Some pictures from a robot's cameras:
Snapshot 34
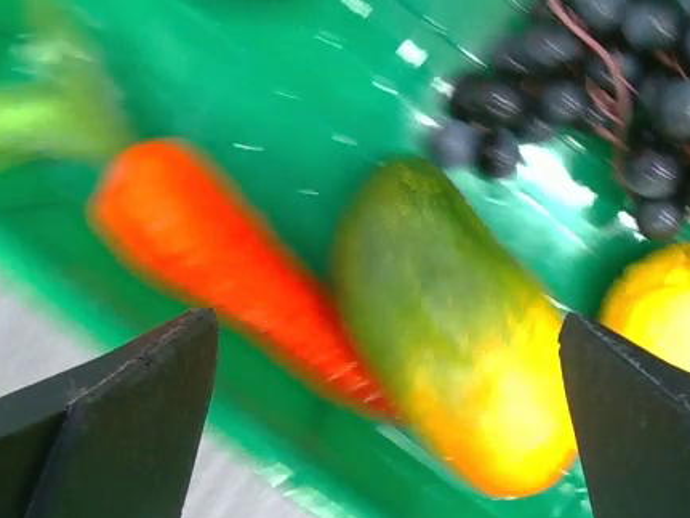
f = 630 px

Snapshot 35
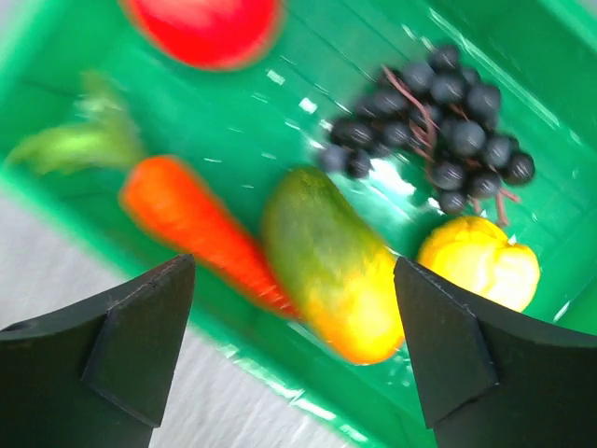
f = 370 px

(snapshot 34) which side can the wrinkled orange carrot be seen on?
Left.
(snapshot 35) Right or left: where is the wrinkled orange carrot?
Left.
